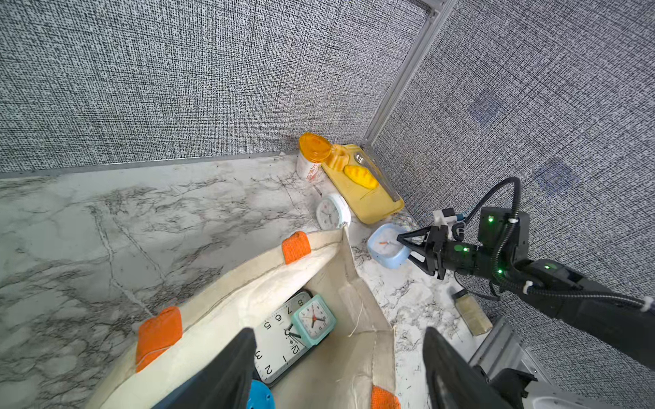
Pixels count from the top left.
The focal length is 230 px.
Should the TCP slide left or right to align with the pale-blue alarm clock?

right

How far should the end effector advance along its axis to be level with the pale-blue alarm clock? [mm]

366 millimetres

